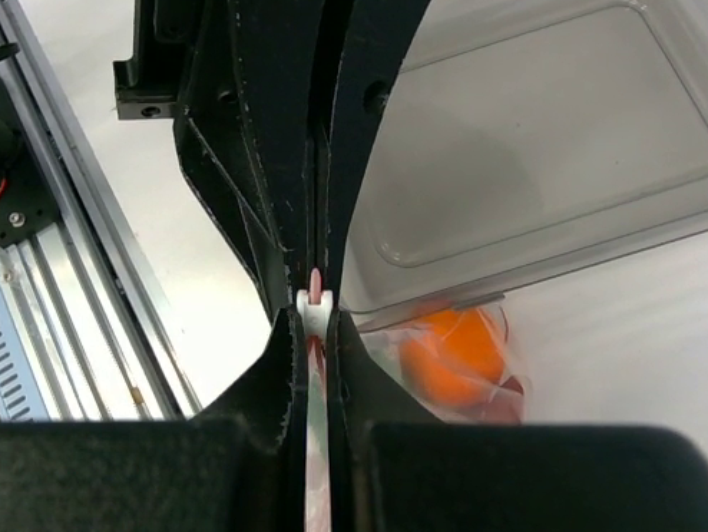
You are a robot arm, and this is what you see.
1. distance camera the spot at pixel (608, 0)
52.2 cm
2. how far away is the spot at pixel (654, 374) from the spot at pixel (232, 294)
33.4 cm
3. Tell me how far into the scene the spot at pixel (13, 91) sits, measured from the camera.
56.0 cm
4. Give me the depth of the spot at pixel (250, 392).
9.0 cm
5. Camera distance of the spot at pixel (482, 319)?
44.6 cm
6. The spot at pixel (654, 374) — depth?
42.7 cm
